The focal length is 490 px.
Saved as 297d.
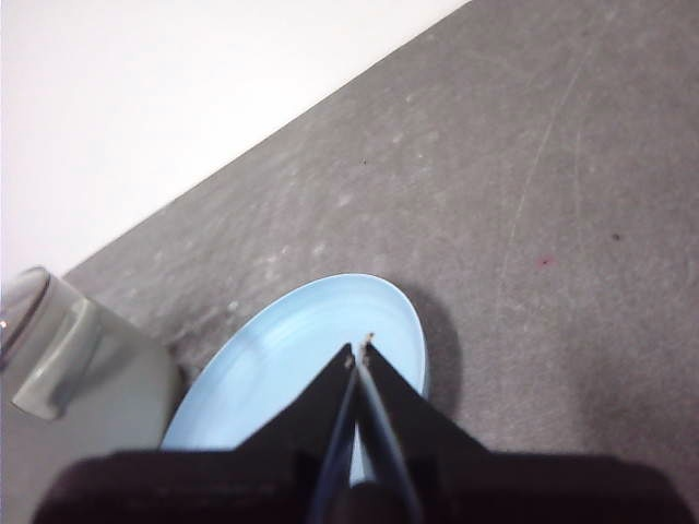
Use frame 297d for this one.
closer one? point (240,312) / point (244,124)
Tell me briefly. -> Point (240,312), by the look of it.
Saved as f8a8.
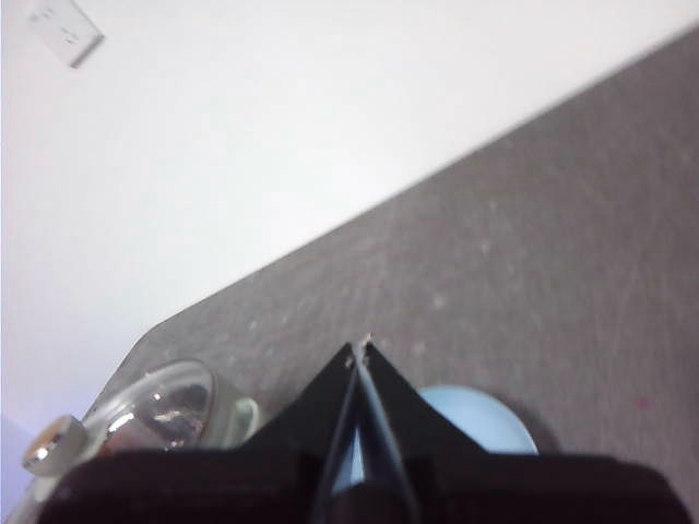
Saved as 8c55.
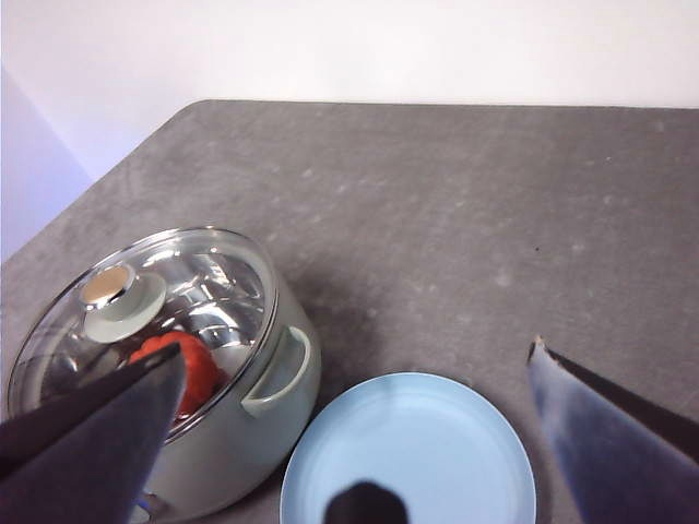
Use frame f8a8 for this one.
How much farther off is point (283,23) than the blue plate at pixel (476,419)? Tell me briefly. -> 34.4cm.
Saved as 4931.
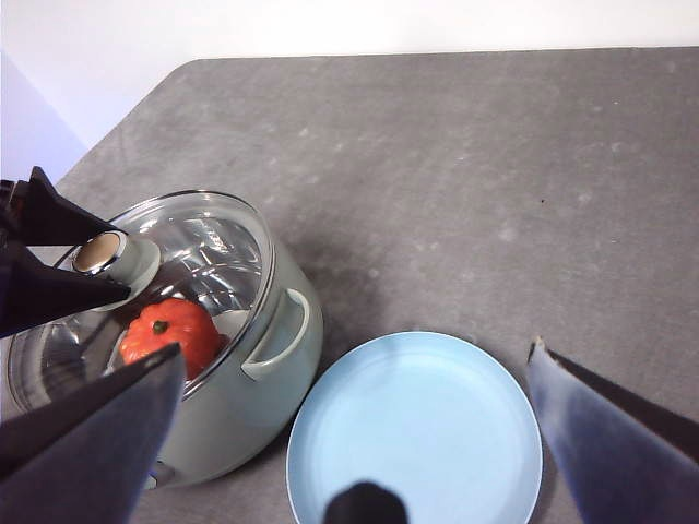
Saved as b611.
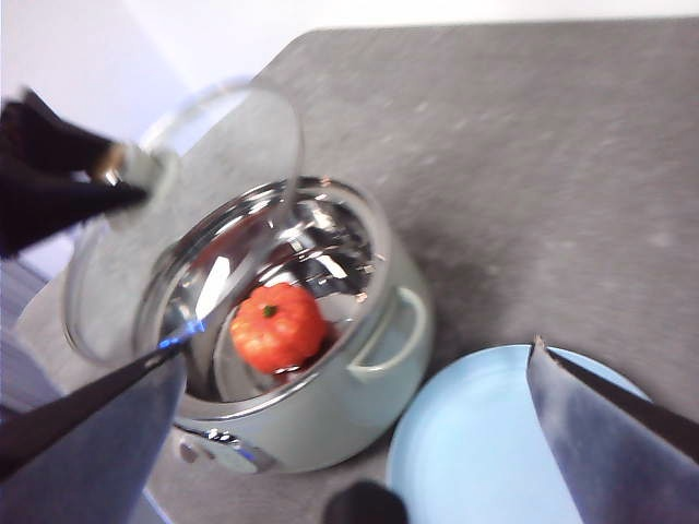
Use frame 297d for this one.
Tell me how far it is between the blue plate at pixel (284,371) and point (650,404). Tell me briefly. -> Around 22.6cm, point to point.
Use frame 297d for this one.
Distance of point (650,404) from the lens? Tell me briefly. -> Maybe 19.4cm.
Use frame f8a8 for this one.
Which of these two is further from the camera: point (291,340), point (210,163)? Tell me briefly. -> The more distant is point (210,163).
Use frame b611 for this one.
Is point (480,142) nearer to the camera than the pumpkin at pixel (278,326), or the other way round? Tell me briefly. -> Pretty sure it's the pumpkin at pixel (278,326).
